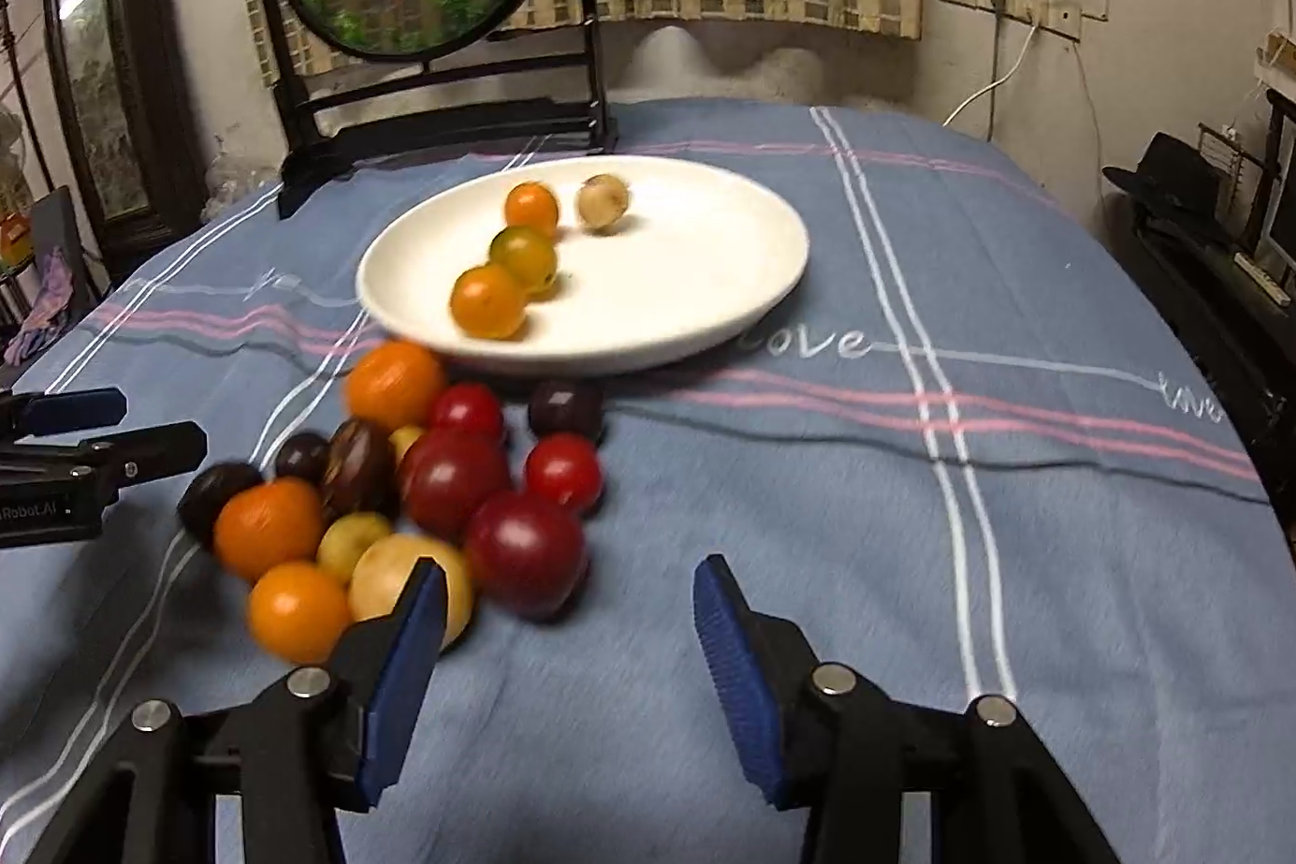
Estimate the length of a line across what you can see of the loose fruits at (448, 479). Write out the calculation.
Actual size ≈ 3.8 cm
Opposite edges: (409, 519), (488, 439)
Size in the image = sqrt((488 - 409)^2 + (519 - 439)^2) = 112 px
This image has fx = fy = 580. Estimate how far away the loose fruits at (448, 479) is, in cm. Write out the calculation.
Distance from the camera = focal length * actual size / size in the image = 580 * 3.8 / 112 = 19.7 cm
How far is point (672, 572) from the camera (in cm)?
18.2
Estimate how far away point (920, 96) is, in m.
0.835
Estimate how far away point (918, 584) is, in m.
0.160
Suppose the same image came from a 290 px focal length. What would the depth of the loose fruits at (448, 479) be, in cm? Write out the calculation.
Distance from the camera = focal length * actual size / size in the image = 290 * 3.8 / 112 = 9.8 cm
